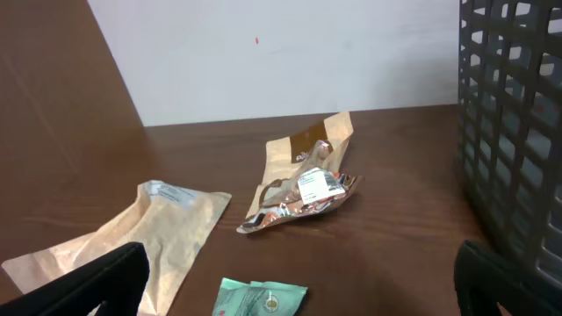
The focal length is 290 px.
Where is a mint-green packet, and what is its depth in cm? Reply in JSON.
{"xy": [258, 298], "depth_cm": 23.2}
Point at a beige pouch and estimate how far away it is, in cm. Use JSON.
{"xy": [170, 218], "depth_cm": 35.1}
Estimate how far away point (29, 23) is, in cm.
48.9
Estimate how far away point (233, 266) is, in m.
0.313
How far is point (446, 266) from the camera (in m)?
0.270
